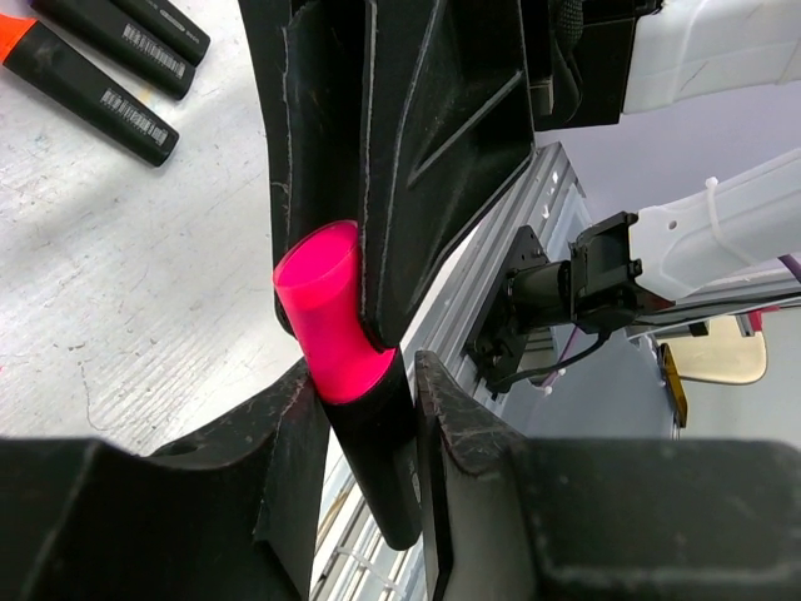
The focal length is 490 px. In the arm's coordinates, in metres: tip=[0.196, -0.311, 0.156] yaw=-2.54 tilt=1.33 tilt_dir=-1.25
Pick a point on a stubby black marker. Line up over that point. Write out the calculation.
Stubby black marker: pixel (34, 53)
Spot straight below the gripper: (166, 398)
Error right in the image: about -0.087 m
Error up in the image: about 0.140 m
Image right, in the arm's axes = (cos(yaw), sin(yaw)) = (cos(-2.54), sin(-2.54)) = (-0.824, -0.566)
Image up, in the arm's axes = (-sin(yaw), cos(yaw)) = (0.566, -0.824)
Move = error right * image right + error up * image up = -0.087 * (-0.824, -0.566) + 0.140 * (0.566, -0.824) = (0.151, -0.066) m
Goal = tip + move = (0.196, -0.311) + (0.151, -0.066) = (0.347, -0.377) m
Distance to move = sqrt(0.151^2 + (-0.066)^2) = 0.165 m
Lined up before the move (within 0.02 m)? 0.165 >= 0.02, so no
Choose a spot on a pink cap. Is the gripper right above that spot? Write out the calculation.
Pink cap: pixel (316, 281)
Spot straight below the gripper: (166, 398)
Error right in the image: about -0.050 m, after correcting for the viewing angle (in raw pixels, the point is right of the landing spot)
Error up in the image: about 0.004 m
Image right, in the arm's axes = (cos(yaw), sin(yaw)) = (cos(-2.54), sin(-2.54)) = (-0.824, -0.566)
Image up, in the arm's axes = (-sin(yaw), cos(yaw)) = (0.566, -0.824)
Move = error right * image right + error up * image up = -0.050 * (-0.824, -0.566) + 0.004 * (0.566, -0.824) = (0.043, 0.025) m
Goal = tip + move = (0.196, -0.311) + (0.043, 0.025) = (0.239, -0.286) m
Distance to move = sqrt(0.043^2 + 0.025^2) = 0.050 m
Lined up (within 0.02 m)? 0.050 >= 0.02, so no
